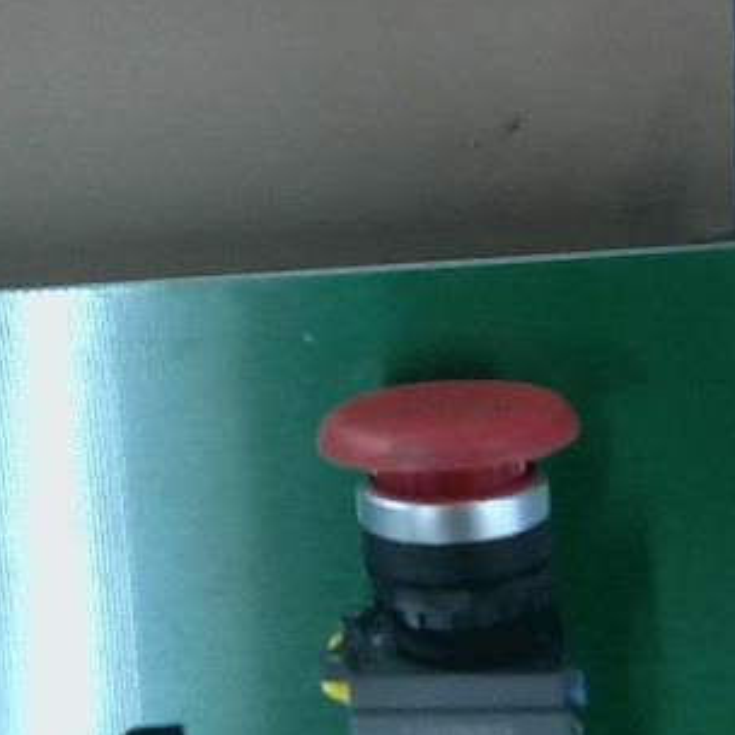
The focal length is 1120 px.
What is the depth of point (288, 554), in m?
0.197
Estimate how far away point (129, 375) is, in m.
0.197
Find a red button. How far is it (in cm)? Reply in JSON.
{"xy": [431, 438], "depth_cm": 17.0}
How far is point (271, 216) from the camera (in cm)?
26.2
